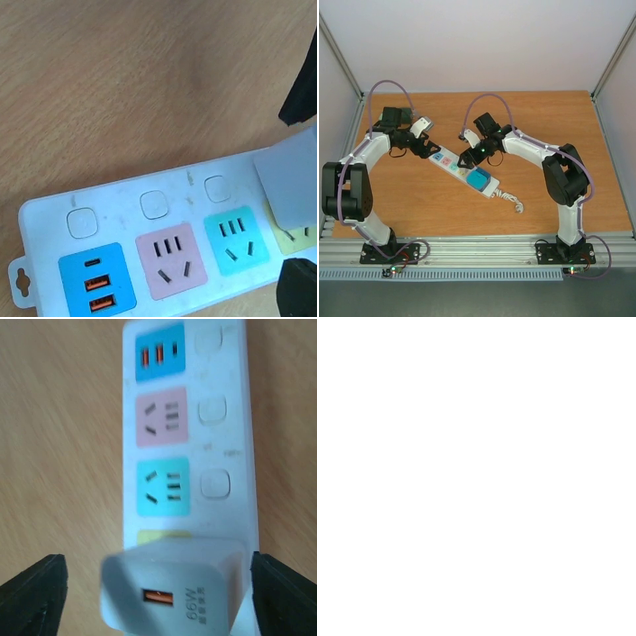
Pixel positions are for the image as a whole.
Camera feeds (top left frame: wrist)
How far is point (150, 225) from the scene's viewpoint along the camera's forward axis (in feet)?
0.64

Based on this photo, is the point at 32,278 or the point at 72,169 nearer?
the point at 32,278

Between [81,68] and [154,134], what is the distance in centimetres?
7.1

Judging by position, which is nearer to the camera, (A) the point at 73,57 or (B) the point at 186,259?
(B) the point at 186,259

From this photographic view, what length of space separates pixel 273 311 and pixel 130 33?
0.722ft

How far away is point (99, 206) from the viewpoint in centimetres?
18.9

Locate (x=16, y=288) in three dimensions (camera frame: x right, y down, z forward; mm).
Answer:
(-77, 70, 184)

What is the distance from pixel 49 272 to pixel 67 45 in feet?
0.53

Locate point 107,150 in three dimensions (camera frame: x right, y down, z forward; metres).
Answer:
(-0.034, -0.006, 0.234)

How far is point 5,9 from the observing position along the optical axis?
24.5 cm

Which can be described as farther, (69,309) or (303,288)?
(69,309)

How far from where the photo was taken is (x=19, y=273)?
187 mm

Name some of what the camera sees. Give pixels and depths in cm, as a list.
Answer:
- power strip (183,209): 20.4 cm

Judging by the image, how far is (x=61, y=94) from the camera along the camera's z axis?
0.778 feet

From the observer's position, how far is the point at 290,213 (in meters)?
0.21

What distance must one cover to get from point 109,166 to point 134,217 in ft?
0.17

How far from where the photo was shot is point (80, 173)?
223mm

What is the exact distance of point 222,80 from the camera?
0.28 m
